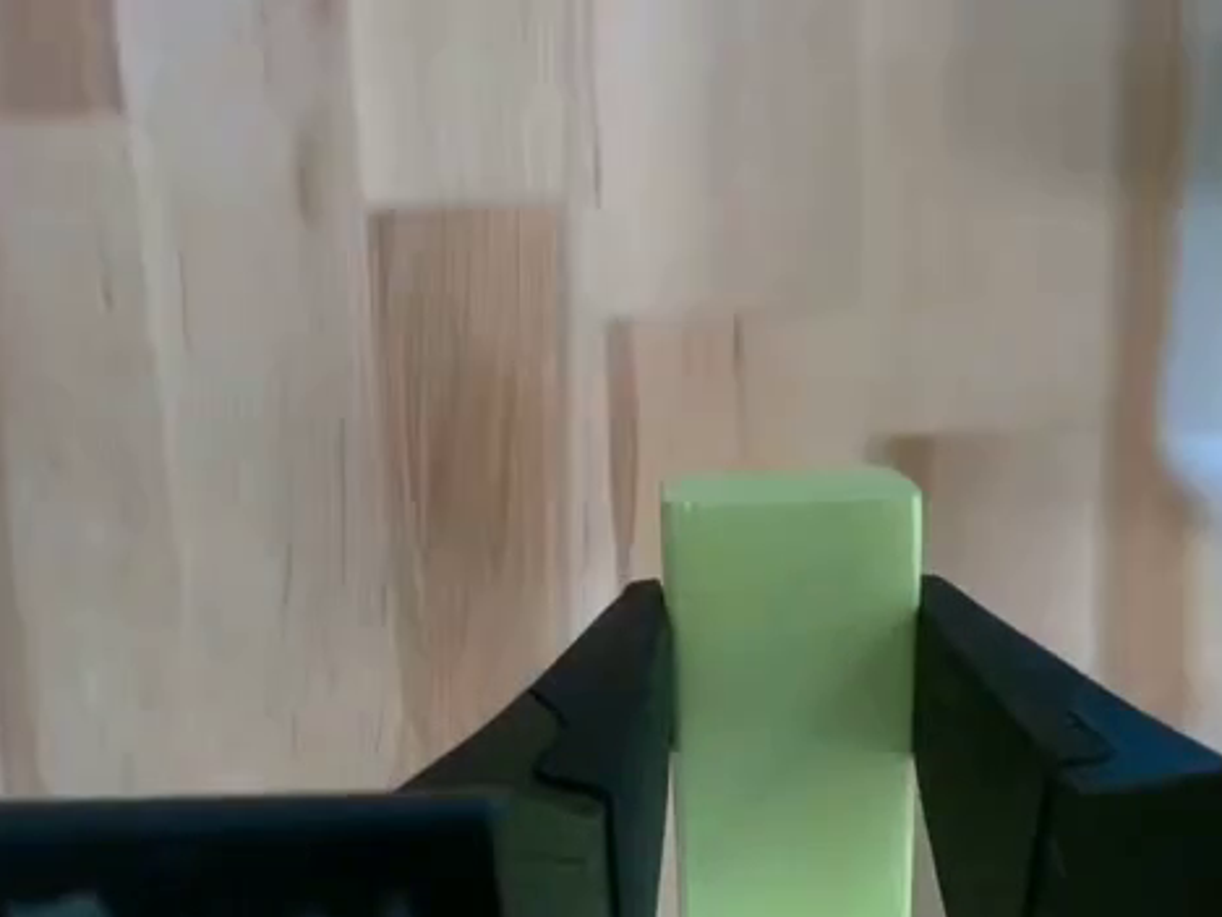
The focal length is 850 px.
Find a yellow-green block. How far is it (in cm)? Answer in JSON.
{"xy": [789, 547], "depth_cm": 9.1}
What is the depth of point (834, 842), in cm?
9.7
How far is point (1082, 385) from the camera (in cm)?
15.3
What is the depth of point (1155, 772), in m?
0.06
